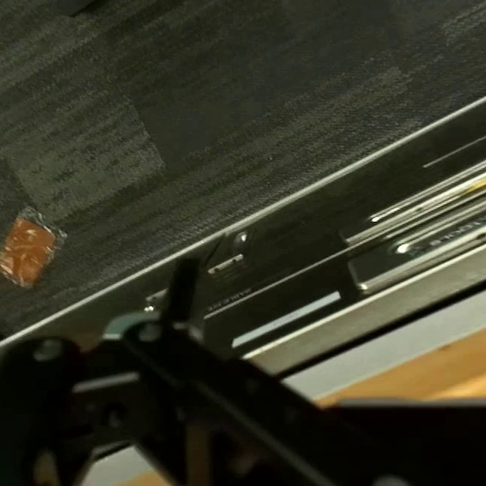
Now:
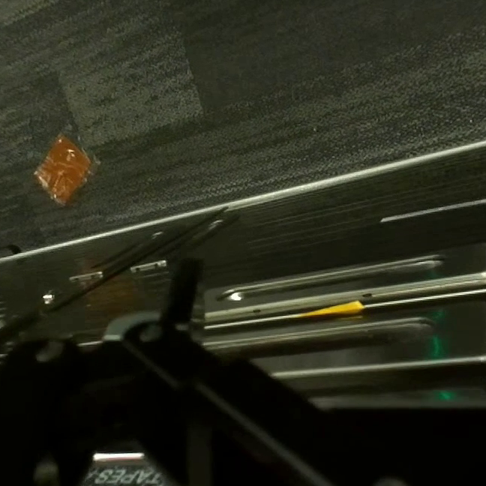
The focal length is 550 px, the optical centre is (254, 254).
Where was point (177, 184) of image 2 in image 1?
[151, 236]
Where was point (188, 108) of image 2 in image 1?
[150, 164]
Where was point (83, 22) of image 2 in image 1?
[29, 107]
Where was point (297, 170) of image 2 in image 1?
[263, 196]
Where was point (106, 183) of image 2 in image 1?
[75, 254]
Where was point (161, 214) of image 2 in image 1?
[138, 269]
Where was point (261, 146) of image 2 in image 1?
[226, 183]
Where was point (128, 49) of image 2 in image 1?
[81, 123]
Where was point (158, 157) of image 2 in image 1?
[127, 215]
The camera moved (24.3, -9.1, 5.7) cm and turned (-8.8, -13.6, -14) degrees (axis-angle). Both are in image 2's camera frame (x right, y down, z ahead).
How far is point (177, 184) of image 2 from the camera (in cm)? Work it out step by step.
Match in image 1: (151, 236)
Lens distortion: small
Corrected for the turn = (151, 236) rotated by (8.8, 13.6, 14) degrees = (299, 143)
Shift in x = 299 − 177 = 122 px
Pixels from centre = 299 − 254 = 45 px
Depth = (focal length × move right − pixels from centre × move ahead) / shift = (550 × 24.3 − 45 × 5.7) / 122 = (13365 − 256.5) / 122 = 13108.5 / 122 = 107.4 cm
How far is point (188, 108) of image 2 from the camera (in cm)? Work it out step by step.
Match in image 1: (150, 164)
Lens distortion: small
Corrected for the turn = (150, 164) rotated by (8.8, 13.6, 14) degrees = (315, 69)
Shift in x = 315 − 188 = 127 px
Pixels from centre = 315 − 254 = 61 px
Depth = (focal length × move right − pixels from centre × move ahead) / shift = (550 × 24.3 − 61 × 5.7) / 127 = (13365 − 347.7) / 127 = 13017.3 / 127 = 102.5 cm
